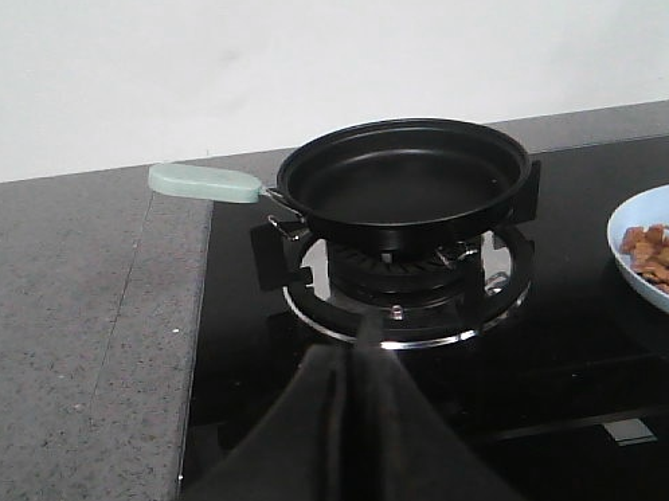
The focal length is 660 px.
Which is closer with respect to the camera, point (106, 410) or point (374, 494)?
point (374, 494)

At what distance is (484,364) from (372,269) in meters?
0.092

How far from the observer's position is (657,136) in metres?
0.650

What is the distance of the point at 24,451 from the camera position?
374 millimetres

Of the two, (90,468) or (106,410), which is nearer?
(90,468)

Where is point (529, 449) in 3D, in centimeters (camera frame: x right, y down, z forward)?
(10.0, 10.2, 33.6)

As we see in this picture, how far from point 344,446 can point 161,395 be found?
33.2 centimetres

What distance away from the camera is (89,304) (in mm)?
492

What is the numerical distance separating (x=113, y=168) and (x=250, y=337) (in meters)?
0.350

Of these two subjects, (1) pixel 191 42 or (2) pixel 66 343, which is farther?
(1) pixel 191 42

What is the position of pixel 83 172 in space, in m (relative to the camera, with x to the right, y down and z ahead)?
(-0.261, -0.081, 0.700)

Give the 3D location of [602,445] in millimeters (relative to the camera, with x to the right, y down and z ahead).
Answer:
(136, 99, 333)

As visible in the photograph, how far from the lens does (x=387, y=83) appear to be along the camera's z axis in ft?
2.251

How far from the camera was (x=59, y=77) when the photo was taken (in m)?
0.645

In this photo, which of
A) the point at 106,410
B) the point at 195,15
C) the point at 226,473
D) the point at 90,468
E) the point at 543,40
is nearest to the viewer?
the point at 226,473

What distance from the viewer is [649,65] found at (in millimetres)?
709

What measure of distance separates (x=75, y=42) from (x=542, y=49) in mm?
463

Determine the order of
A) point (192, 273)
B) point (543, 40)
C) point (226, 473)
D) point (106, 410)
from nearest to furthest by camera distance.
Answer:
point (226, 473) → point (106, 410) → point (192, 273) → point (543, 40)

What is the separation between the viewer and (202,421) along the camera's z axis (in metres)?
0.377

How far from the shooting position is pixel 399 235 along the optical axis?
365 mm

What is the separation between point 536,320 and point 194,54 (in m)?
0.422

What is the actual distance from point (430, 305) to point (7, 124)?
48.0 centimetres

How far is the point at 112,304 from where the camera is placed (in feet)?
1.606
